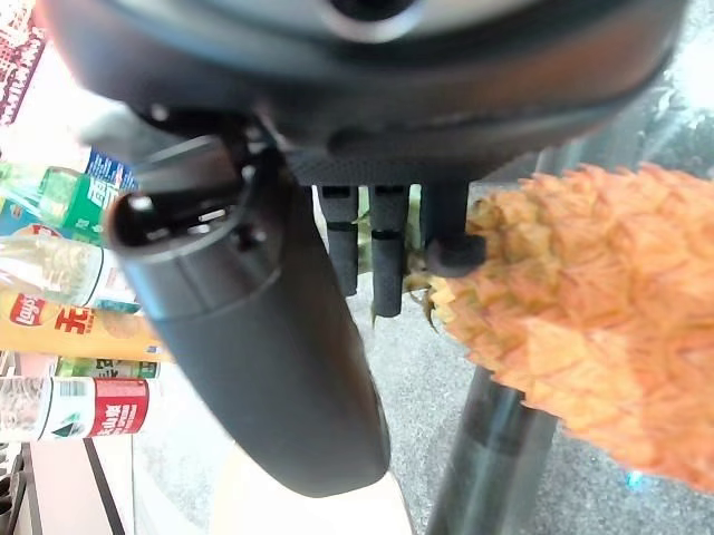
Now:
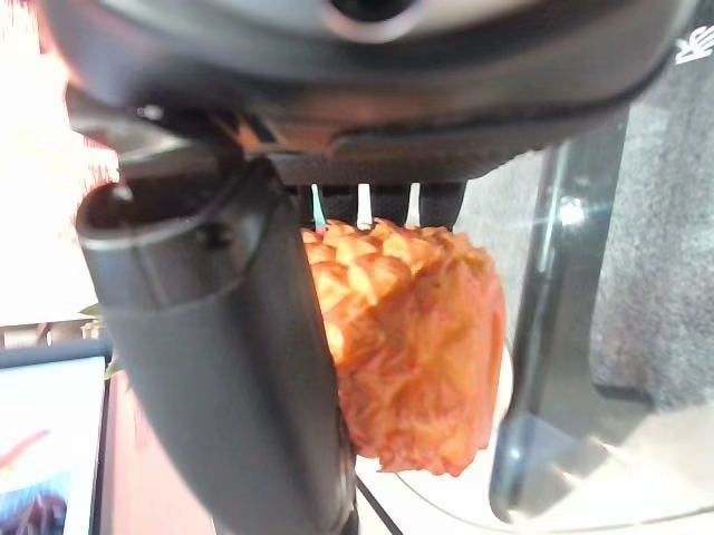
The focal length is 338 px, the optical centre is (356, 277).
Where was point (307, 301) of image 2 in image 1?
moved
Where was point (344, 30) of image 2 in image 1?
on the gripper
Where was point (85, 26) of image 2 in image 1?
on the gripper
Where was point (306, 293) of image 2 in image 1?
moved
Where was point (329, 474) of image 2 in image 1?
moved
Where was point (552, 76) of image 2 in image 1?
on the gripper
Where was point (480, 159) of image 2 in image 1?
on the gripper
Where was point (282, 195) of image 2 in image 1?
on the gripper
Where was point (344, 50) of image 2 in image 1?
on the gripper
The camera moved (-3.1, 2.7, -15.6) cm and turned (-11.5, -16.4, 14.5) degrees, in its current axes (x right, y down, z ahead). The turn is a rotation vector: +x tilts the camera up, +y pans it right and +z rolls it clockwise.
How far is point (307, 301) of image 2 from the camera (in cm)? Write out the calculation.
Same point in image 1: it moved, so can't triangulate
Estimated depth ≈ 6.7 cm
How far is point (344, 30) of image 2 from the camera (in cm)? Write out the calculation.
Same point in image 1: it moves with the camera, so can't triangulate
Estimated depth ≈ 3.9 cm
